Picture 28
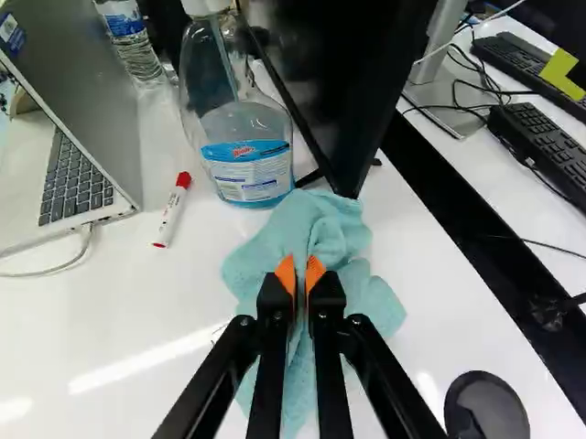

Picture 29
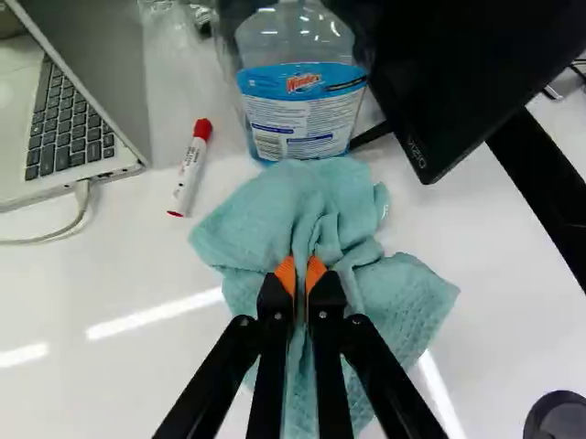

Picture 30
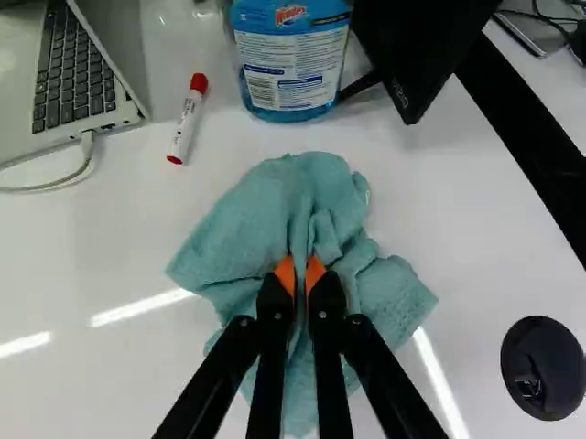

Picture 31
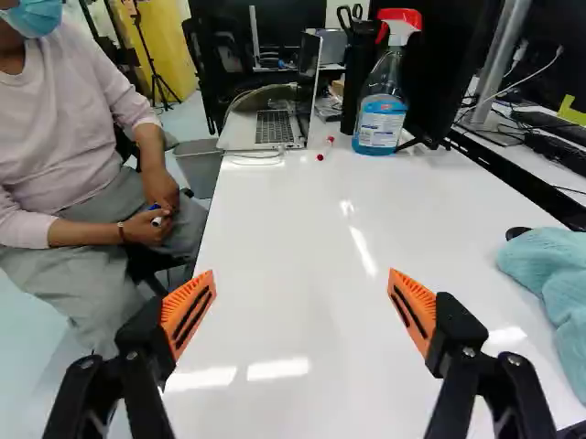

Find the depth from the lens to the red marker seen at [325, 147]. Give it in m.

roughly 0.548 meters

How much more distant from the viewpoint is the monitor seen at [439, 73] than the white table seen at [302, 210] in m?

roughly 0.057 meters

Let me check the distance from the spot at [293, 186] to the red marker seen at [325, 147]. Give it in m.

roughly 0.181 meters

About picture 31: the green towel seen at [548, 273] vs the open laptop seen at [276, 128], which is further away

the open laptop

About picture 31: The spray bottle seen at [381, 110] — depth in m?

roughly 0.475 meters

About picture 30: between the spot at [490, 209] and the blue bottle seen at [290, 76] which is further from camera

the spot at [490, 209]

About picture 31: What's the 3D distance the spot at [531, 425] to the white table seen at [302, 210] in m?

roughly 0.329 meters

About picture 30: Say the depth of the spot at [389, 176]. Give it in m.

roughly 0.244 meters

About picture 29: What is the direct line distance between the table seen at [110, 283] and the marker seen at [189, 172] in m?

roughly 0.132 meters

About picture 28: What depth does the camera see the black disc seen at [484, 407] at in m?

roughly 0.216 meters

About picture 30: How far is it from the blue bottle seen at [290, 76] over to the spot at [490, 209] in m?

roughly 0.249 meters

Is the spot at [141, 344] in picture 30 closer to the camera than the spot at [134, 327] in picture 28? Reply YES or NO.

YES

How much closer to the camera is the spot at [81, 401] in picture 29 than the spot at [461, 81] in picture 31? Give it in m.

0.222 meters

